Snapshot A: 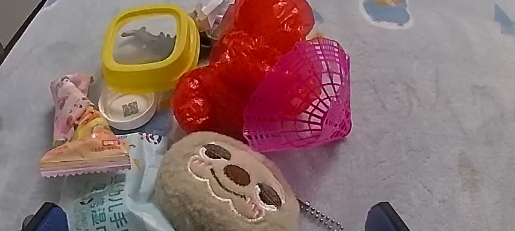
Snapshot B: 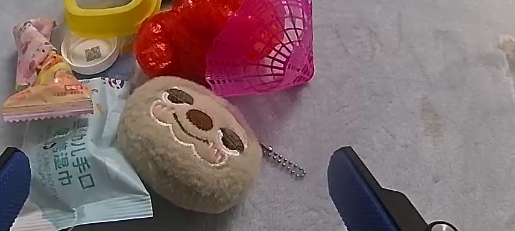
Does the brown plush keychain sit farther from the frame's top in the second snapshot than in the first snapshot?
No.

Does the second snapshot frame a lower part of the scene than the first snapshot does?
Yes.

